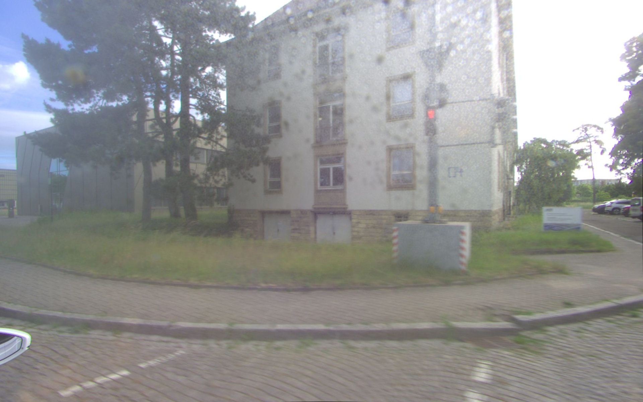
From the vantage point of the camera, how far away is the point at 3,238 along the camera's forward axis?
11.1 meters

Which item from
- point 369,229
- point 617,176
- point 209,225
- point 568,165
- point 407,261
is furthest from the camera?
point 617,176

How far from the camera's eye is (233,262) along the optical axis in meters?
7.07

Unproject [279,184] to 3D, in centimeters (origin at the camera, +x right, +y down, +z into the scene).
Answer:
(-295, -150, 2279)

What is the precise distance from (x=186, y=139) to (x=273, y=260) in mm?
9907

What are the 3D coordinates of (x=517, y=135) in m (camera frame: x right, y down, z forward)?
(3.93, -1.39, 6.62)

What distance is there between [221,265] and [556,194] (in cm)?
3201

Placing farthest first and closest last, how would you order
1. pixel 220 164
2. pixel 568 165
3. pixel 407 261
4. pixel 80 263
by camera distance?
pixel 568 165 > pixel 220 164 > pixel 80 263 > pixel 407 261

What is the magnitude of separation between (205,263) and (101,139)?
512 inches

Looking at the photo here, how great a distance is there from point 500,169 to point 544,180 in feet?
44.0

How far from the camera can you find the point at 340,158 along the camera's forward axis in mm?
22658

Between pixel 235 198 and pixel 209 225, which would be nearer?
pixel 209 225

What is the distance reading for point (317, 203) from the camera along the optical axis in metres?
19.4

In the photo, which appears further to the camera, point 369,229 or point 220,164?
point 369,229

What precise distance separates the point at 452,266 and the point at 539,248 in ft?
22.1

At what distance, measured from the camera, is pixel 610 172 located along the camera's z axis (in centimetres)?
4241

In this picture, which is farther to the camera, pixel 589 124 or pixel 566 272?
pixel 589 124

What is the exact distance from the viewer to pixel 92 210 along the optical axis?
93.2ft

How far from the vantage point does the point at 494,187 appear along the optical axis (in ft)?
50.4

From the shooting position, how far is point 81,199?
3489cm

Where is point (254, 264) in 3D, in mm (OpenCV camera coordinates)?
(-1403, 1154, 6875)

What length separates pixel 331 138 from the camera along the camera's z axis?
62.7 ft

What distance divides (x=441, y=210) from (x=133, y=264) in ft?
21.9
